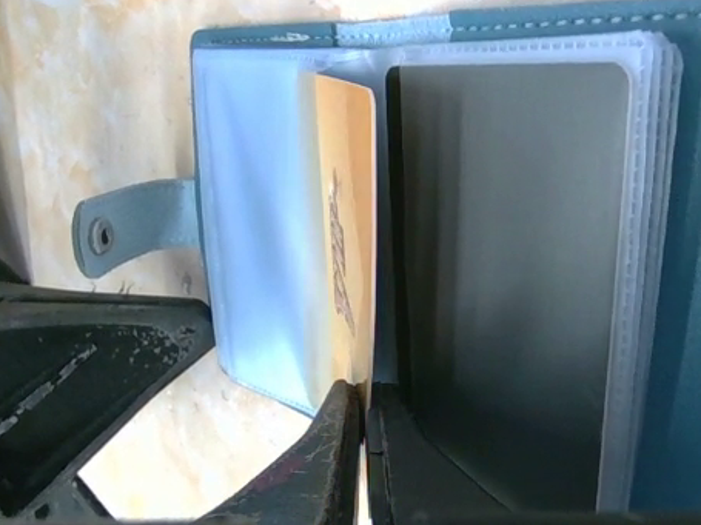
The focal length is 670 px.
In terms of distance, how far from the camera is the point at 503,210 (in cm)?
11.7

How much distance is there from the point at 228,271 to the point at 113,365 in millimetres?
47

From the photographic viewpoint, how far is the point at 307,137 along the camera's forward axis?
15.2 cm

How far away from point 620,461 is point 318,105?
0.304 feet

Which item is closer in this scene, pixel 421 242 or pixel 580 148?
pixel 580 148

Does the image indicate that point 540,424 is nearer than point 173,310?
Yes

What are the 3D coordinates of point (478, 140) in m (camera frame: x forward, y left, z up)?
(0.119, -0.023, 0.021)

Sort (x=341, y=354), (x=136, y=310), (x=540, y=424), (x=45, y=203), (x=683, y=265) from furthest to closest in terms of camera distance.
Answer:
(x=45, y=203) → (x=136, y=310) → (x=341, y=354) → (x=540, y=424) → (x=683, y=265)

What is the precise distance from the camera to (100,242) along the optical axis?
18.0 cm

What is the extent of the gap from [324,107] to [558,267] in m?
0.062

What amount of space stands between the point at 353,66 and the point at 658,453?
0.305 feet

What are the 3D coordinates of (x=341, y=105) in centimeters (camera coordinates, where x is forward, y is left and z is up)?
(13.6, 0.2, 3.1)

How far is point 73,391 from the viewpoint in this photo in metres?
0.195

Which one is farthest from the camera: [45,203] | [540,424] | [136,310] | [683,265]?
[45,203]

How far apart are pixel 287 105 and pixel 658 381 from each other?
9.9 centimetres

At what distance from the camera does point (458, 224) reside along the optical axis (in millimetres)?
126

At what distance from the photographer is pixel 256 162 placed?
16.9cm

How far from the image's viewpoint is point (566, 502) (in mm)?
117

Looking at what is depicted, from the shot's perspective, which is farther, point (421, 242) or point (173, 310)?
point (173, 310)

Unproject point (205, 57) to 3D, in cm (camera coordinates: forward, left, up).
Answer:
(17.0, 3.6, 5.1)

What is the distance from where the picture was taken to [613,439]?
0.108 meters

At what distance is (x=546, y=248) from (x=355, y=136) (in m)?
0.044

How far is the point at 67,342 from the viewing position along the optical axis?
0.192 m
